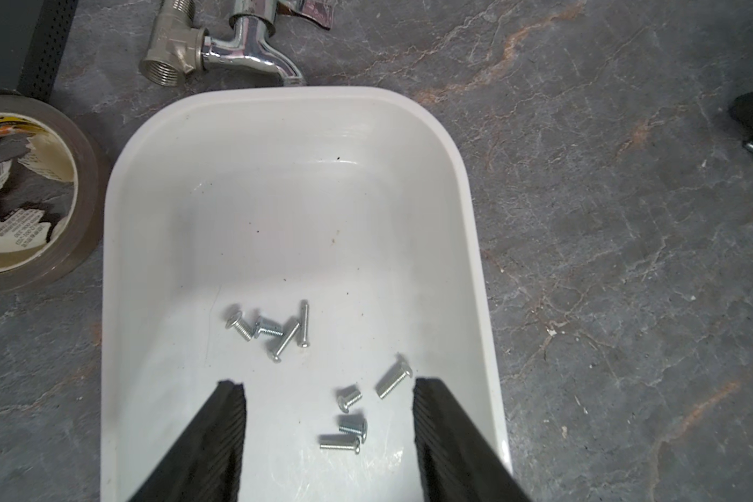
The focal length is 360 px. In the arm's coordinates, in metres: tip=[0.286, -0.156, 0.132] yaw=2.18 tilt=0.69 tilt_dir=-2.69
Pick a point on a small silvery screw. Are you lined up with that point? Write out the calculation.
Small silvery screw: at (295, 324)
Spot straight below the gripper: (298, 337)
Offset right in the picture ~ -0.002 m
Offset up in the picture ~ 0.006 m
Picture right, in the arm's axes = (cos(yaw), sin(yaw)) = (cos(2.18), sin(2.18)) = (-0.572, 0.820)
Picture up, in the arm's axes = (-sin(yaw), cos(yaw)) = (-0.820, -0.572)
Move = offset right * picture right + offset up * picture up = -0.002 * (-0.572, 0.820) + 0.006 * (-0.820, -0.572) = (-0.004, -0.005) m
New position = tip + move = (0.286, -0.156) + (-0.004, -0.005) = (0.282, -0.161) m
Distance to move = sqrt((-0.004)**2 + (-0.005)**2) = 0.006 m
Lined up (within 0.02 m)? 0.006 < 0.02, so yes
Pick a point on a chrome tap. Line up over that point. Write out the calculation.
Chrome tap: at (185, 49)
Spot straight below the gripper: (298, 337)
Offset right in the picture ~ -0.070 m
Offset up in the picture ~ 0.155 m
Picture right, in the arm's axes = (cos(yaw), sin(yaw)) = (cos(2.18), sin(2.18)) = (-0.572, 0.820)
Picture up, in the arm's axes = (-sin(yaw), cos(yaw)) = (-0.820, -0.572)
Move = offset right * picture right + offset up * picture up = -0.070 * (-0.572, 0.820) + 0.155 * (-0.820, -0.572) = (-0.087, -0.146) m
New position = tip + move = (0.286, -0.156) + (-0.087, -0.146) = (0.199, -0.302) m
Distance to move = sqrt((-0.087)**2 + (-0.146)**2) = 0.170 m
Lined up to begin with (within 0.02 m)? 0.170 >= 0.02, so no
